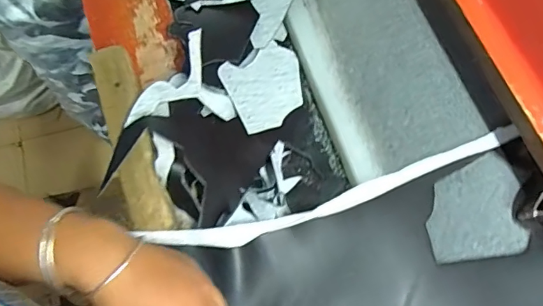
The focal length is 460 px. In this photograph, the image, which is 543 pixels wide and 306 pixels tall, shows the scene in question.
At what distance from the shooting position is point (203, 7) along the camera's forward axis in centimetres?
58.5

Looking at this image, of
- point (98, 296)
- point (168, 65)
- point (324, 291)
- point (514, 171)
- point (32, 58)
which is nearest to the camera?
point (98, 296)

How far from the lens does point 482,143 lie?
508mm

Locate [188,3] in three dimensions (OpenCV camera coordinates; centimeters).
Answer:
(-10.6, -19.1, 58.4)

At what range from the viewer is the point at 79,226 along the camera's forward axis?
1.128 feet

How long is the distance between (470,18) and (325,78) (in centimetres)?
16.8

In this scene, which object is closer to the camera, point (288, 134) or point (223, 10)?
point (288, 134)

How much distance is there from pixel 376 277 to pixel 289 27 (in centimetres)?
31.8

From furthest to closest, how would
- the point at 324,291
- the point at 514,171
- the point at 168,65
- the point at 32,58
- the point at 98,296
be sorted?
the point at 32,58 → the point at 168,65 → the point at 514,171 → the point at 324,291 → the point at 98,296

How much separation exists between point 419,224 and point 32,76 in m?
1.304

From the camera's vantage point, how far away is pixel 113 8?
592 millimetres

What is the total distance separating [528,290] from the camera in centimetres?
44.6

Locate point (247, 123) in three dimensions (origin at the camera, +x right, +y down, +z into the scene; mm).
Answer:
(-27, -33, 522)

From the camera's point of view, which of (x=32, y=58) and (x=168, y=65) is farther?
(x=32, y=58)

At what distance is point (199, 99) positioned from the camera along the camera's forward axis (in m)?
0.507

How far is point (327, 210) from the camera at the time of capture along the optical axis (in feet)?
1.545

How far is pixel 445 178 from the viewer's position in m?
0.494

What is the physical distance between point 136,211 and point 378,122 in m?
0.279

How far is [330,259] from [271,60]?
26.0 cm

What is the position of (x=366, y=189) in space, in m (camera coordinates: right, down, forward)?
(0.100, 0.039, 0.482)

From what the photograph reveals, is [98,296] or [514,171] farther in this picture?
[514,171]

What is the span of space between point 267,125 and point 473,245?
253 millimetres

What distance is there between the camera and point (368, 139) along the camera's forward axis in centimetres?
50.8
